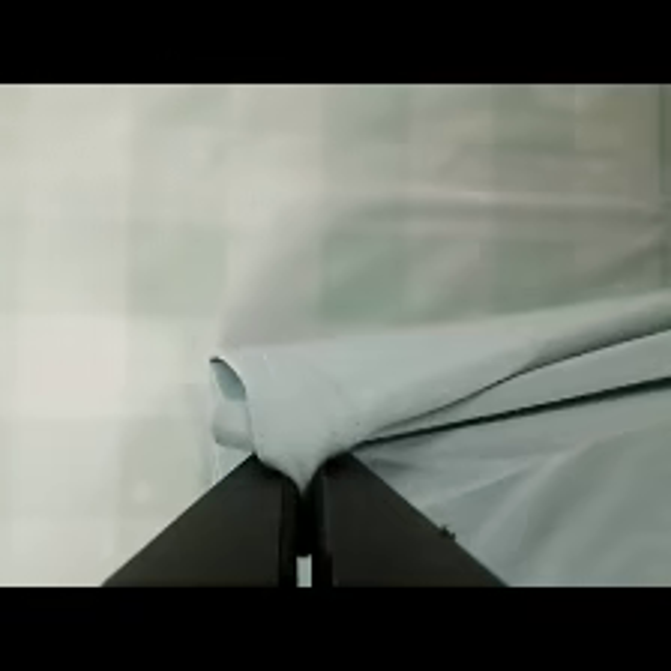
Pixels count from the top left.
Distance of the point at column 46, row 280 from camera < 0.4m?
Yes

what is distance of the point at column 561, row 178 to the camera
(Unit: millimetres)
314mm

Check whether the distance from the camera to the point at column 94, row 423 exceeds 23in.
No

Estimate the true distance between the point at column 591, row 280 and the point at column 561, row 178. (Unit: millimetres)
46mm

